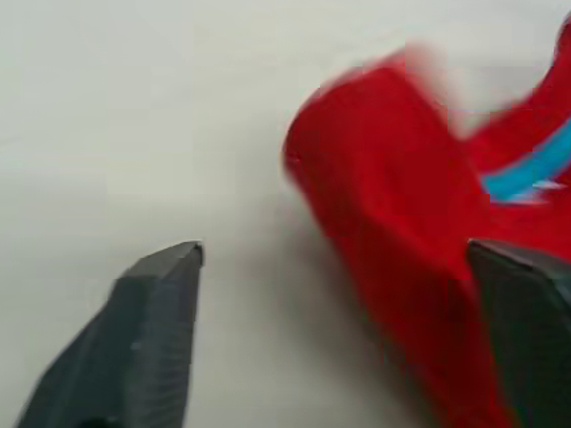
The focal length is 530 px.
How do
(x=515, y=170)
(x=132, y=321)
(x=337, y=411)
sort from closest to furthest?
(x=132, y=321), (x=337, y=411), (x=515, y=170)

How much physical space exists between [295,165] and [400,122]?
0.024 m

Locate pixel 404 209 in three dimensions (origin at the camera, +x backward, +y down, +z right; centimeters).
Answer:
(-10.4, -0.1, 2.4)

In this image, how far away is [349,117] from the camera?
10.8 centimetres

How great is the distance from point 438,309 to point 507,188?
6.6 centimetres

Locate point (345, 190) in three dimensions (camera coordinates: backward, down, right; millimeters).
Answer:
(-103, -5, 12)

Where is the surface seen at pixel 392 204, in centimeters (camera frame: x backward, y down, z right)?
(-10.4, -0.2, 2.1)

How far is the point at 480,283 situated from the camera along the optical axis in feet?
0.291

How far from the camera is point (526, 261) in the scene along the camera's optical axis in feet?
0.258

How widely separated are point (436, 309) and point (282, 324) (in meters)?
0.035

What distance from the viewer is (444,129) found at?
0.114 metres

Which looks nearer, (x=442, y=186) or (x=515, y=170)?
(x=442, y=186)

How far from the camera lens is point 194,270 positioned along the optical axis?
8.7 centimetres

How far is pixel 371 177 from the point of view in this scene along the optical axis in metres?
0.104

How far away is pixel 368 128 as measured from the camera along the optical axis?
0.352ft

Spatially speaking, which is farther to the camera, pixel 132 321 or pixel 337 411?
pixel 337 411

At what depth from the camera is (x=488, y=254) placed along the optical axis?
8.7 cm

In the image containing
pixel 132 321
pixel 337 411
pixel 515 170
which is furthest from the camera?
pixel 515 170

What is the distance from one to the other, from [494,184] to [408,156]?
49mm

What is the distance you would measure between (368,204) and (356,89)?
26 mm

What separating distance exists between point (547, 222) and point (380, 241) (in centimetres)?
6.6

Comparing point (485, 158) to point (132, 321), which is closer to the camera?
point (132, 321)

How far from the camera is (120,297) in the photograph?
0.223 feet
